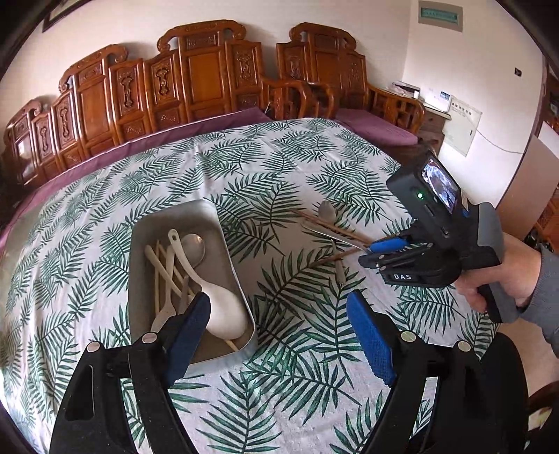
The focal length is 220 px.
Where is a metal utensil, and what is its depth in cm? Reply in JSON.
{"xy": [307, 224], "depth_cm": 33.2}
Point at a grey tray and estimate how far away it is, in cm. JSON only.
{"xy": [196, 216], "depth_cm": 29.3}
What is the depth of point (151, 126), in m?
0.958
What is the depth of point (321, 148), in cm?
52.6
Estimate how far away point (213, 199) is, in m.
0.367
